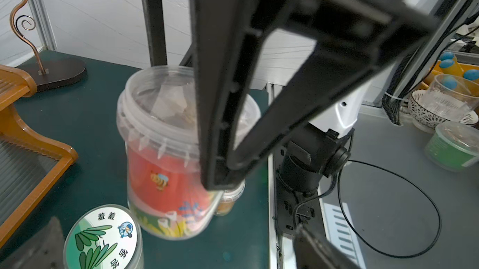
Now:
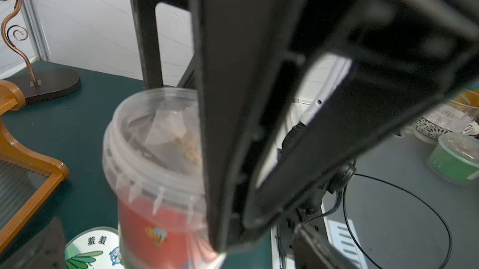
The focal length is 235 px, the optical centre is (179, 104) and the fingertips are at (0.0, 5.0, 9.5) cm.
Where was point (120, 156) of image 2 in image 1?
[132, 115]
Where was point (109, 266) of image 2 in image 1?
[118, 238]
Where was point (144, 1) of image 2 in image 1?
out of view
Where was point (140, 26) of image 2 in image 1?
[148, 10]
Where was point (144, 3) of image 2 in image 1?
out of view
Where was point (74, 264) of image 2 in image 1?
[86, 236]
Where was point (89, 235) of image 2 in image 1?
[99, 211]
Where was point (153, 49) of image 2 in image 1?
[159, 30]
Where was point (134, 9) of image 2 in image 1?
out of view
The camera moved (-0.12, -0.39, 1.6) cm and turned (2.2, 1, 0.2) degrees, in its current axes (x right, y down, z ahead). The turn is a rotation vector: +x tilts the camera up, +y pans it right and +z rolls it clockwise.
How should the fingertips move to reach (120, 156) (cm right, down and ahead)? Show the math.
Match in image 1: (132, 115)
Lens distortion: small, but non-square pixels can throw off triangulation
Depth: about 8.3 cm
Right of the camera = (x - centre x) * depth / focal length = (120 - 179) * 8.3 / 235 = -2.1 cm
Down from the camera = (y - centre y) * depth / focal length = (156 - 104) * 8.3 / 235 = 1.8 cm
Offset = (right, down, depth) - fingertips = (-2.1, 1.8, 8.3) - (0.0, 5.0, 9.5) = (-2.1, -3.2, -1.2) cm
If I closed now, would that point be between the fingertips? no
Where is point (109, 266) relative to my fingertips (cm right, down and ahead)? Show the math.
Match in image 1: (118, 238)
Lens distortion: small, but non-square pixels can throw off triangulation
Depth: about 23.7 cm
Right of the camera: about -7.1 cm
Down from the camera: about 15.4 cm
Offset = (right, down, depth) - fingertips = (-7.1, 15.4, 23.7) - (0.0, 5.0, 9.5) = (-7.1, 10.4, 14.2) cm
If I closed now, would that point be between the fingertips? no
